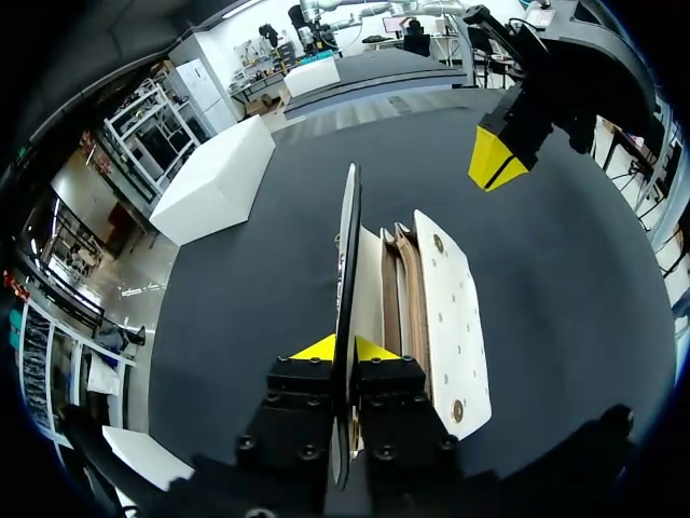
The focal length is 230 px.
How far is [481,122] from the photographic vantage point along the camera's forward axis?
0.12m

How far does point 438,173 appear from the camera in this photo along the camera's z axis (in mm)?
425

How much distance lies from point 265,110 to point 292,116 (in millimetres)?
4276

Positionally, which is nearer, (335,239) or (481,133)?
(481,133)

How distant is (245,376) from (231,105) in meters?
5.59

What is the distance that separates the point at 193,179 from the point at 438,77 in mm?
1204

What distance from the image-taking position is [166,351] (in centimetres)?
38.3

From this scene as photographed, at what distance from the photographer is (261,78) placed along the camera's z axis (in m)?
3.72

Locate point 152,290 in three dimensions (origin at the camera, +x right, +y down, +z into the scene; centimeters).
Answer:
(-240.7, 42.4, 208.4)

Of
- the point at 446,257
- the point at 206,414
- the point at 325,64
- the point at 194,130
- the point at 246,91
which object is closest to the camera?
the point at 446,257

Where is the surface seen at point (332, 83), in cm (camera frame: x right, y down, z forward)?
(-7.4, -105.9, 110.1)

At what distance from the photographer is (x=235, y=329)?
364 mm

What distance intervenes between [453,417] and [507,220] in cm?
34.3

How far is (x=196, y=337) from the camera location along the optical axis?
1.249 ft

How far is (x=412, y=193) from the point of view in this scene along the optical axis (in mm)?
413

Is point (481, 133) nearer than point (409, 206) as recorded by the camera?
Yes

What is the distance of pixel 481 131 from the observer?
0.380 feet

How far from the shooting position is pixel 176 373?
1.128ft

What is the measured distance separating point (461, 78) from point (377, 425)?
1.41m

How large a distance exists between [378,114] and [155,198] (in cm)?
333.0

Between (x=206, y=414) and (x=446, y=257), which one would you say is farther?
(x=206, y=414)

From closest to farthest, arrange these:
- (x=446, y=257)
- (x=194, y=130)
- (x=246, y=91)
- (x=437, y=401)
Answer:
(x=437, y=401) < (x=446, y=257) < (x=194, y=130) < (x=246, y=91)

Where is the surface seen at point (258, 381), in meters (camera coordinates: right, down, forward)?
(-0.135, 0.195, 0.301)
